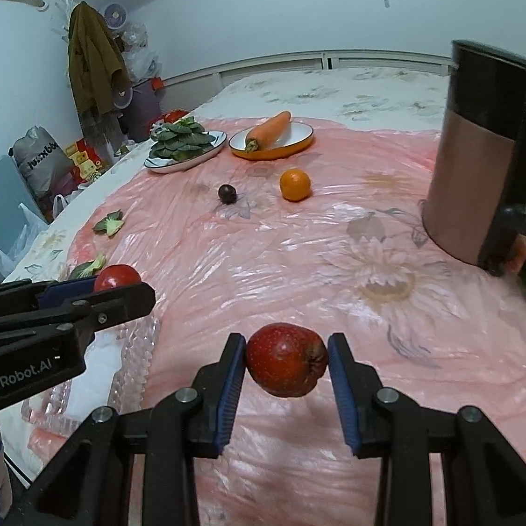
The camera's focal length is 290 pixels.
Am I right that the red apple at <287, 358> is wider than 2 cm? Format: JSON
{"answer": true}
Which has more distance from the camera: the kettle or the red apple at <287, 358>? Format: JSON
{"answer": "kettle"}
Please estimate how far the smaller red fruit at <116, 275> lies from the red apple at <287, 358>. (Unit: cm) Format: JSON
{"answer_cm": 10.5}
